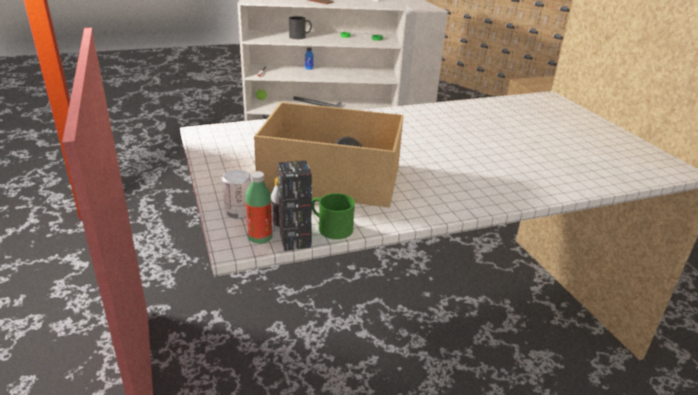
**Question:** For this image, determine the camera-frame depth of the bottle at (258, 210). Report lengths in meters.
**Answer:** ~1.30 m

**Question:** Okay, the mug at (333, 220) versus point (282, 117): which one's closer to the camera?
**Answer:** the mug at (333, 220)

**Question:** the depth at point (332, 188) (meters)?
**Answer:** ~1.52 m

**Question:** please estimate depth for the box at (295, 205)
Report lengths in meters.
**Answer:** ~1.27 m

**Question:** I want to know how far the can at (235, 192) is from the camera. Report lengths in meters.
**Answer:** ~1.39 m

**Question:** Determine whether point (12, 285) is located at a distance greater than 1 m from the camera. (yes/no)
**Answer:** yes

